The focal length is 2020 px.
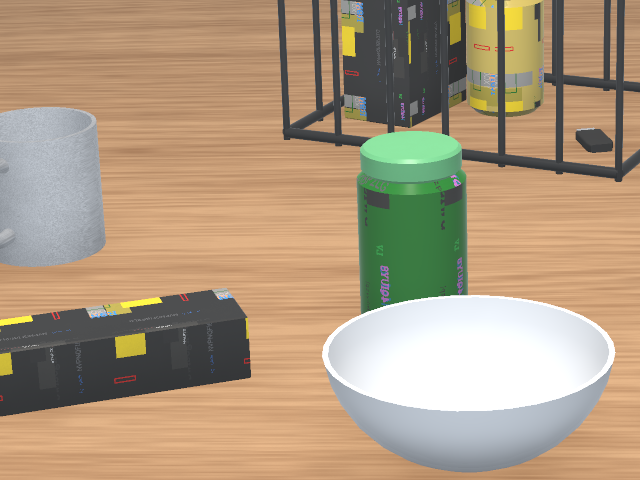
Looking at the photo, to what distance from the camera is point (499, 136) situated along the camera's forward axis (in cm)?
150.2

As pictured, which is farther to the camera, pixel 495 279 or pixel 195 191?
pixel 195 191

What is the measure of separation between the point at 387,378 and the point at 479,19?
56.8 cm

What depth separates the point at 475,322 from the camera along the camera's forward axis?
112.3cm

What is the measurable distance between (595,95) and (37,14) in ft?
2.048

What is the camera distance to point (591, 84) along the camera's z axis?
169.3 centimetres

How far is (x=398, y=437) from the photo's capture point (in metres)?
1.009

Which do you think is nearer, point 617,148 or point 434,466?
point 434,466

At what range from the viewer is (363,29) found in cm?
160.7

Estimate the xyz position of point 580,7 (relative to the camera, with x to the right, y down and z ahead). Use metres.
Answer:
(0.253, -0.226, 1.965)

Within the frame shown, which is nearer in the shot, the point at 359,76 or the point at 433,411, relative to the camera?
the point at 433,411

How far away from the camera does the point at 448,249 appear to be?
1.191 meters

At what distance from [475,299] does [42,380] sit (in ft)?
0.804

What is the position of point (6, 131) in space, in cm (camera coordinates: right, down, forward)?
(-21.5, -7.4, 138.8)

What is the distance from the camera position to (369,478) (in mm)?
1039

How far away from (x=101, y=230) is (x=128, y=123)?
0.293 m

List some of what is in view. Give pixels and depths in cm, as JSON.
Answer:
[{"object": "bowl", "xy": [468, 374], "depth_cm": 111.7}, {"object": "plug", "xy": [594, 140], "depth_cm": 153.7}]

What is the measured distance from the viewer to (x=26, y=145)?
1.319 meters
